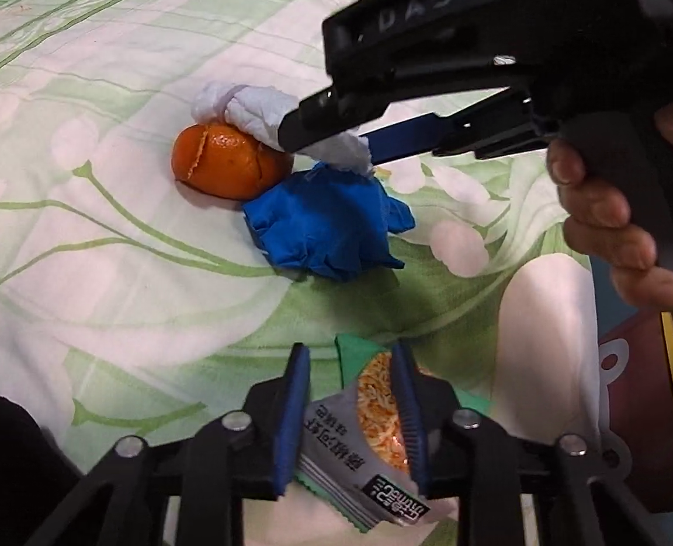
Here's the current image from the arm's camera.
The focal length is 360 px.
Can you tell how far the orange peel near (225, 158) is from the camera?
Estimated at 16.3 centimeters.
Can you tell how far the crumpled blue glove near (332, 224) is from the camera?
Estimated at 16.0 centimeters.
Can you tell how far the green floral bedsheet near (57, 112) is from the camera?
Estimated at 18.0 centimeters.
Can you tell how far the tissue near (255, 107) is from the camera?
Estimated at 15.7 centimeters.
